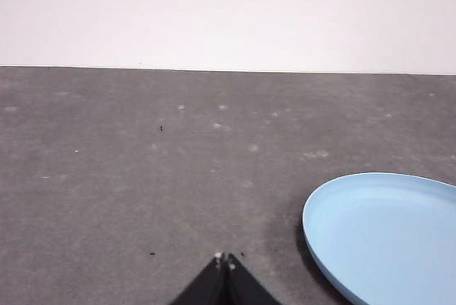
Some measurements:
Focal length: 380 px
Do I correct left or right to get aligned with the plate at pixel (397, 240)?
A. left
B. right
B

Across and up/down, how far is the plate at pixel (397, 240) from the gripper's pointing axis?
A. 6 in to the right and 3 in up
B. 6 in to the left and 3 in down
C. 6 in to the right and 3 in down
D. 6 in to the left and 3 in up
C

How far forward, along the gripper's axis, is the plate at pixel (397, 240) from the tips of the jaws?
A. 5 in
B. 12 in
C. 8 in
C

